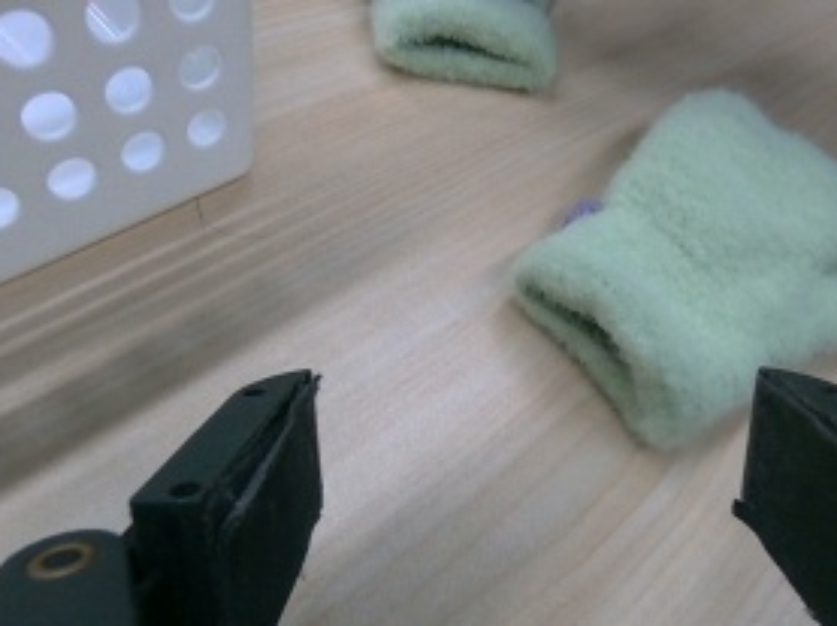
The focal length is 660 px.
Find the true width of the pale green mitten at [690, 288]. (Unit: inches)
2.7 in

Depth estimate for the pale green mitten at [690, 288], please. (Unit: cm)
16.0 cm

